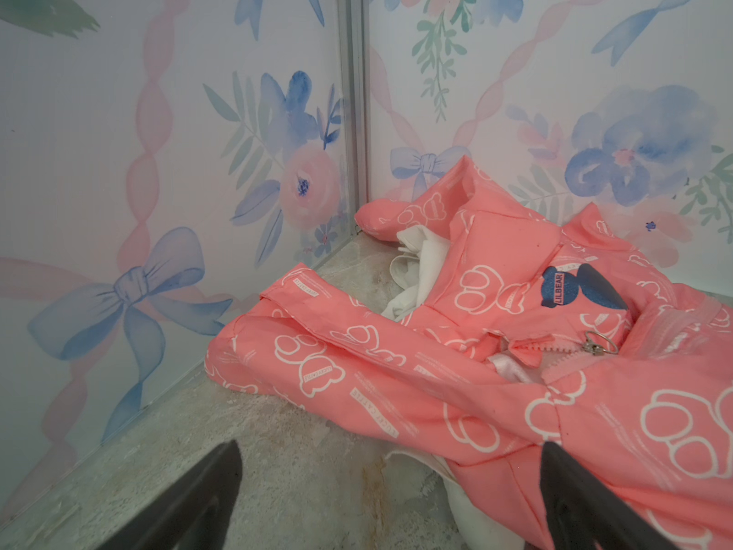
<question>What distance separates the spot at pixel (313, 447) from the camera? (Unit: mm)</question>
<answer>It's roughly 240 millimeters from the lens.</answer>
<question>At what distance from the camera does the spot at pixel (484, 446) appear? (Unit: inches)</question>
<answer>It's roughly 6.2 inches from the lens.</answer>
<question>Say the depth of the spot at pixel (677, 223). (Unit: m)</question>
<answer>It's roughly 0.384 meters from the lens.</answer>
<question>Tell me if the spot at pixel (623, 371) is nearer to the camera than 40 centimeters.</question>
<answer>Yes</answer>
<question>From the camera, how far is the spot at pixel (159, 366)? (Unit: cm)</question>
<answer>That's 33.6 centimeters.</answer>
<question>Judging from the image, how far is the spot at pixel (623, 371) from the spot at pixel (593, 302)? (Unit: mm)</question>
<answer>Around 73 millimeters, point to point.</answer>
